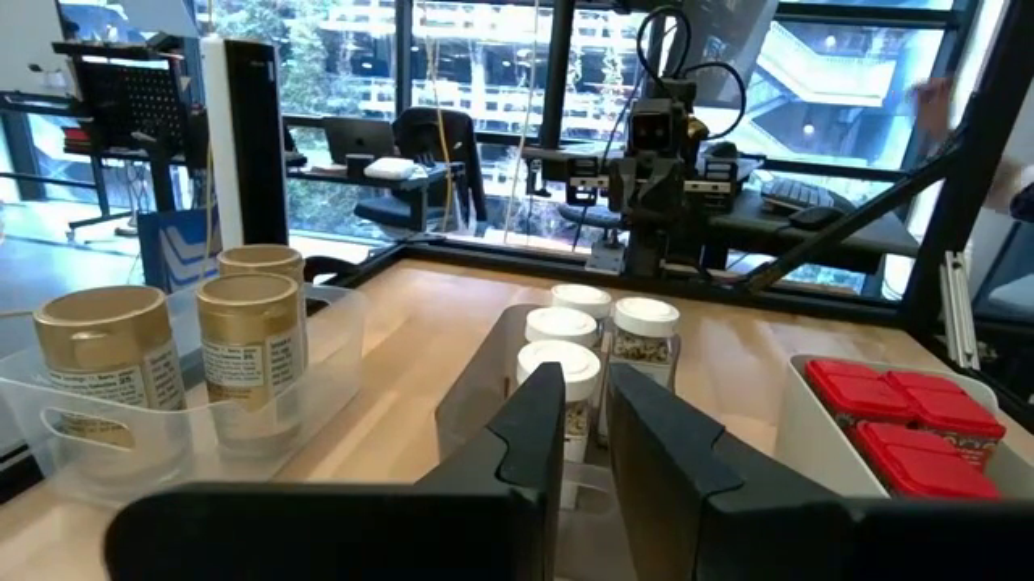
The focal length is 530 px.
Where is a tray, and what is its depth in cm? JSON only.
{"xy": [99, 473], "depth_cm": 28.6}
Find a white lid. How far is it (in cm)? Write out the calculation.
Pixel: (643, 315)
Edges: (614, 309), (675, 324)
Span in the image = √((675 - 614)² + (324 - 309)²) = 63 px
Actual span ≈ 4.1 cm
Distance = focal length · actual span / span in the image = 530 · 4.1 / 63 = 34.5 cm
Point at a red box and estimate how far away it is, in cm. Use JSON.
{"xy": [954, 417], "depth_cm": 30.5}
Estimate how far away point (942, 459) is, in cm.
25.9
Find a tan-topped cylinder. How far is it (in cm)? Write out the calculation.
Pixel: (246, 300)
Edges: (246, 275), (258, 450)
Span in the image = √((258 - 246)² + (450 - 275)²) = 175 px
Actual span ≈ 11.2 cm
Distance = focal length · actual span / span in the image = 530 · 11.2 / 175 = 33.9 cm
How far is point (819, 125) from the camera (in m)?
2.376
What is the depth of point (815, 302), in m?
0.693
